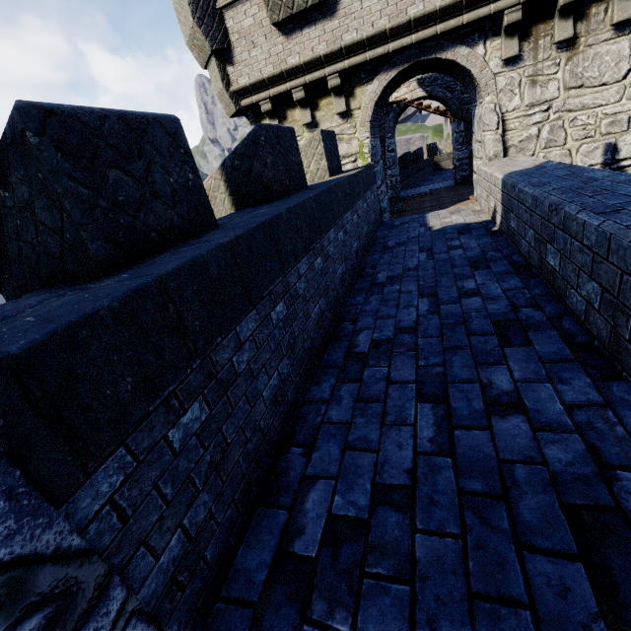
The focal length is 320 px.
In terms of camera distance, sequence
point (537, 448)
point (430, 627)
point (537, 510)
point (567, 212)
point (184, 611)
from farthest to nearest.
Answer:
1. point (567, 212)
2. point (537, 448)
3. point (537, 510)
4. point (184, 611)
5. point (430, 627)

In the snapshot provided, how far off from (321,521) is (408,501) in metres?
0.57

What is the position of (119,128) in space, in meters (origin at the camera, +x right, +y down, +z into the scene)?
(-1.37, -1.31, 2.21)

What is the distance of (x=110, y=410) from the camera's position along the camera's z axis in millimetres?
1342

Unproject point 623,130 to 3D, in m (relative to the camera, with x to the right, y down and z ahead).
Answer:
(7.14, -4.28, 7.31)

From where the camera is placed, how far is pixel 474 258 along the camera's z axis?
210 inches

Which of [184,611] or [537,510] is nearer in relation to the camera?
[184,611]

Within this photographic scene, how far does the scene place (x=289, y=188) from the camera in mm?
4871

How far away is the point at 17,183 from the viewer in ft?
6.24

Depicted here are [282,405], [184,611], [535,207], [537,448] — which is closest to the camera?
[184,611]

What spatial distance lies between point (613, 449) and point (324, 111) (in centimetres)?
958

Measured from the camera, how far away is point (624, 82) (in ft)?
22.8

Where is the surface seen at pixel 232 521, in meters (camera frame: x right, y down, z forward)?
(-0.53, 1.31, 2.02)

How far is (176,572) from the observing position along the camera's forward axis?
1.59 metres

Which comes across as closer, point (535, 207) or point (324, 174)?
point (535, 207)

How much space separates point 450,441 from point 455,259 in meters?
3.92

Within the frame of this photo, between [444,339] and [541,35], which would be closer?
[444,339]

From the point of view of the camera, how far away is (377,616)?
1.54 meters

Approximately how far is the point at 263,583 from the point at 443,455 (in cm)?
137

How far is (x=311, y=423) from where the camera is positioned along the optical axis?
2.82m

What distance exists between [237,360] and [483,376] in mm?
2154

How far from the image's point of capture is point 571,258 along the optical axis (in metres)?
3.18

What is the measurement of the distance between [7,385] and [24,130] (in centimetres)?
152
